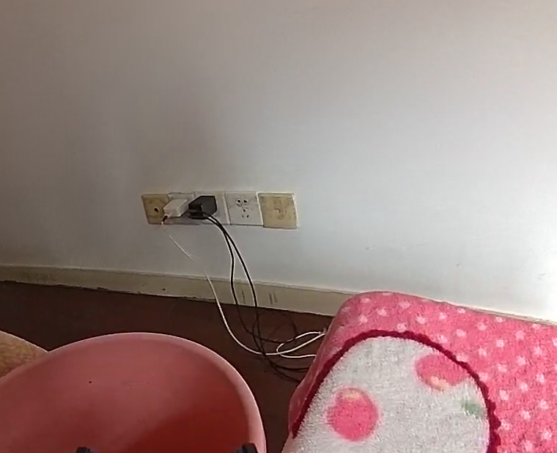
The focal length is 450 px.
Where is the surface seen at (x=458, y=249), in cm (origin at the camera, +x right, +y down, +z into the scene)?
(39.4, 2.9, 93.5)

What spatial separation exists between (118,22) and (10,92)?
47.7 cm

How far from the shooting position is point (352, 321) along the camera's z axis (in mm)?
298

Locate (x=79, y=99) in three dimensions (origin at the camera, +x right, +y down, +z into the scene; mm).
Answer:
(-505, -369, 1110)

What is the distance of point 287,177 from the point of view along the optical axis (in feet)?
3.340

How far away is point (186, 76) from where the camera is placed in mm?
986

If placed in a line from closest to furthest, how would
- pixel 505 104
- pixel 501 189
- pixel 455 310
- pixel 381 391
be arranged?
1. pixel 381 391
2. pixel 455 310
3. pixel 505 104
4. pixel 501 189

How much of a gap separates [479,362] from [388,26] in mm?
713

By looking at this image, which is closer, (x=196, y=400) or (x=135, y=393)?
(x=196, y=400)

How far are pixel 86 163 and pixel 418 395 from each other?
3.883 ft

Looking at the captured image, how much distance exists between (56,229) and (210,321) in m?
0.648

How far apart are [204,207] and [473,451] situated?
0.939m

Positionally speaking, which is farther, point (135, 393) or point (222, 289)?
point (222, 289)

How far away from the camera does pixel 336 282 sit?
1091 millimetres

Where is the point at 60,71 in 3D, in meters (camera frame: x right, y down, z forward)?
(-0.550, -0.455, 1.084)

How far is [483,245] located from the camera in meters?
0.907

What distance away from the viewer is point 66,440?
287mm

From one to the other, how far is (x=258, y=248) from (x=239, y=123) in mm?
319

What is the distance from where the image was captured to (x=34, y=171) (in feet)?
4.255

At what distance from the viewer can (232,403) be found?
9.12 inches

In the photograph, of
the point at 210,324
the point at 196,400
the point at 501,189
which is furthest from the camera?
the point at 210,324

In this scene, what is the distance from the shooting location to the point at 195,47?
3.097ft

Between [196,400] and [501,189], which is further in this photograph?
[501,189]
